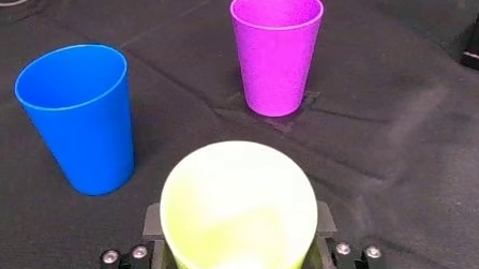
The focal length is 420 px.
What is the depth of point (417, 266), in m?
0.22
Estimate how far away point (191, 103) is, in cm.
34.3
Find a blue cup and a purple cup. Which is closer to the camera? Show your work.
Blue cup: at (72, 91), depth ≈ 27.6 cm
Purple cup: at (277, 19), depth ≈ 32.9 cm
Compare the depths: 27.6 < 32.9
Closer to the camera: blue cup
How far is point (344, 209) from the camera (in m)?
0.25
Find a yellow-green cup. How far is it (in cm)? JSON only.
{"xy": [239, 204], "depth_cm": 18.5}
